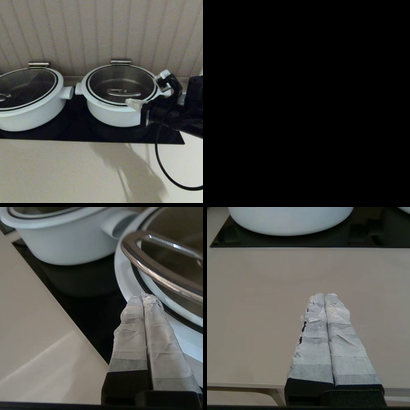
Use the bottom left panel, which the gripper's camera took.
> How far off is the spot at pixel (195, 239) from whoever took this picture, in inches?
12.6 in
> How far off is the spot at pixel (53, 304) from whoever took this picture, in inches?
14.9 in
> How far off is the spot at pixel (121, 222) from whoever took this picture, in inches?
13.2 in
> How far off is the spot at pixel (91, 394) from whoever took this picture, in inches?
9.4 in
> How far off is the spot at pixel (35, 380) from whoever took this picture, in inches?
11.1 in
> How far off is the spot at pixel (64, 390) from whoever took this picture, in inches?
10.1 in
